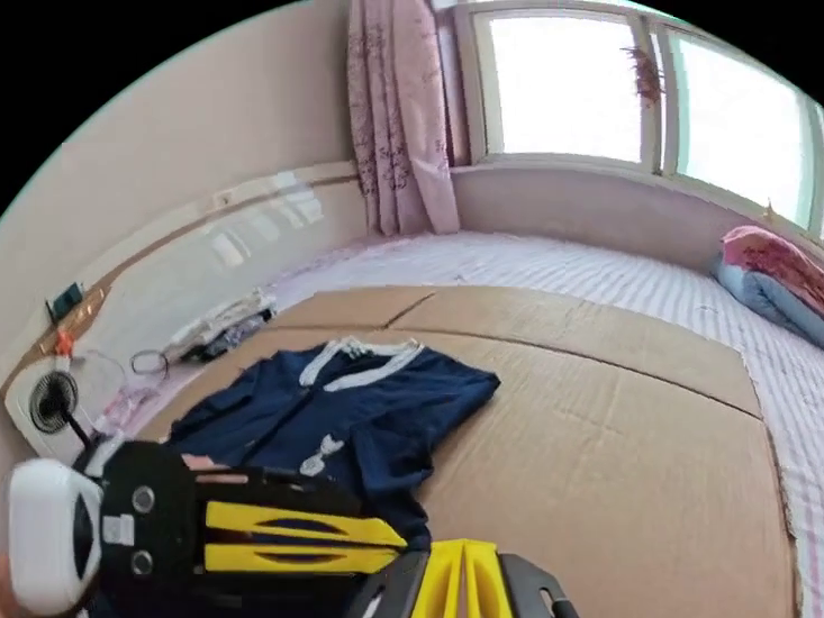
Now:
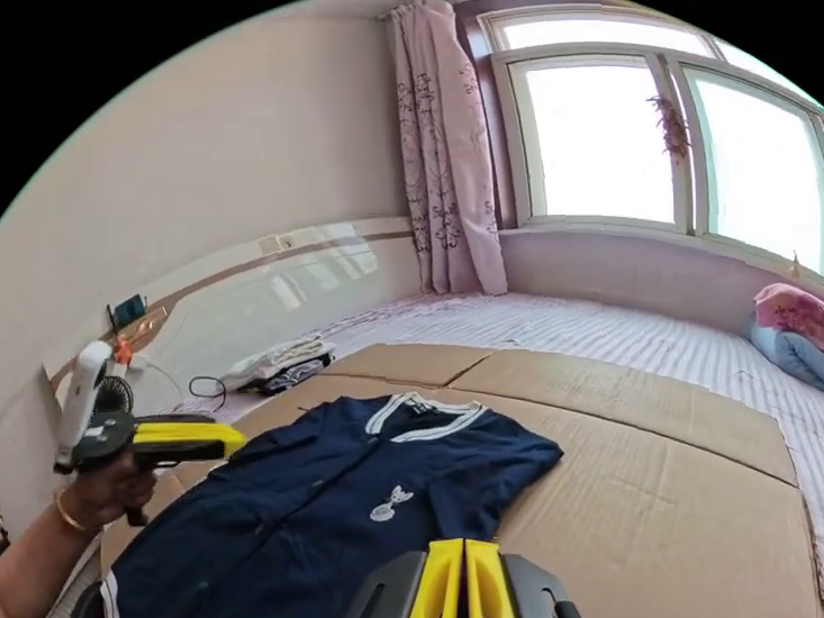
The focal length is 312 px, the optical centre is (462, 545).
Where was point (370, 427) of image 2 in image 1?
[304, 378]
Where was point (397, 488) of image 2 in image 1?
[327, 437]
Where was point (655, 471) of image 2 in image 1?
[604, 400]
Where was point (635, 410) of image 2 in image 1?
[585, 340]
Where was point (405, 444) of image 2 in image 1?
[338, 392]
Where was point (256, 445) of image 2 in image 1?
[195, 414]
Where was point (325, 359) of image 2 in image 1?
[266, 314]
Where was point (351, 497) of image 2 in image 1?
[282, 453]
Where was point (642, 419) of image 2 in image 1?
[592, 349]
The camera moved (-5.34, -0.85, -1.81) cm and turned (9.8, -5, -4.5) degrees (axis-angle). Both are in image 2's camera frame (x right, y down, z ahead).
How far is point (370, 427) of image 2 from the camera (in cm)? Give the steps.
In image 1: (304, 378)
Lens distortion: too large to triangulate
Depth ≈ 68.8 cm
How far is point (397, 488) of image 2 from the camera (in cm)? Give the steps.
In image 1: (327, 437)
Lens distortion: too large to triangulate
Depth ≈ 51.8 cm
